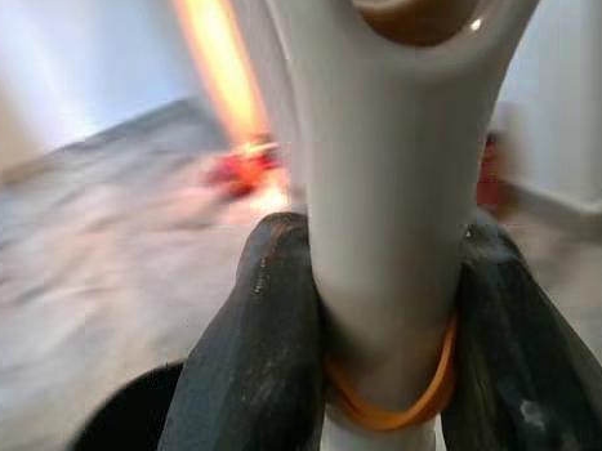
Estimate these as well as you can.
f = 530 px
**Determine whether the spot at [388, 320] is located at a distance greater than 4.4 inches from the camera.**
No

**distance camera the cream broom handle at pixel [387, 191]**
About 2.4 inches

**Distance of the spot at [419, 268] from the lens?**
About 2.5 inches

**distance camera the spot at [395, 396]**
About 2.9 inches

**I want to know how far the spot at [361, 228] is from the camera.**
About 2.5 inches

